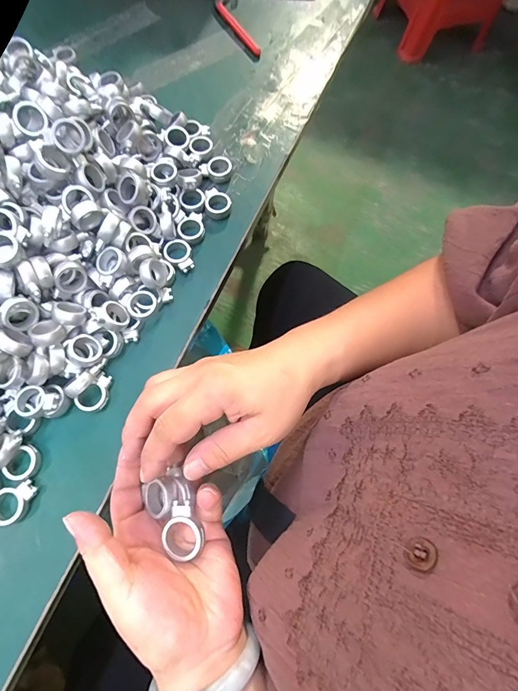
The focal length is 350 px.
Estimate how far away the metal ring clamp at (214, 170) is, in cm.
36.1
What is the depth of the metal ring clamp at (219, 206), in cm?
34.9
